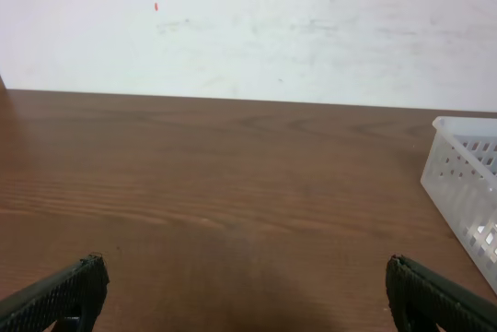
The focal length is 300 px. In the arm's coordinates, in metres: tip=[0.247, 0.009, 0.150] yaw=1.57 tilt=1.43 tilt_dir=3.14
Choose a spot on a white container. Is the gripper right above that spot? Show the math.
White container: pixel (490, 212)
Spot straight below the gripper: below the picture
Error right in the picture ≈ 0.227 m
Error up in the picture ≈ 0.139 m
Picture right, in the arm's axes = (cos(yaw), sin(yaw)) = (cos(1.57), sin(1.57)) = (0.001, 1.000)
Picture up, in the arm's axes = (-sin(yaw), cos(yaw)) = (-1.000, 0.001)
Move = error right · picture right + error up · picture up = 0.227 · (0.001, 1.000) + 0.139 · (-1.000, 0.001) = (-0.139, 0.227) m
Target = tip + move = (0.247, 0.009) + (-0.139, 0.227) = (0.108, 0.236) m
Distance to move = √((-0.139)² + 0.227²) = 0.266 m
Lined up (within 0.02 m)? 0.266 ≥ 0.02, so no
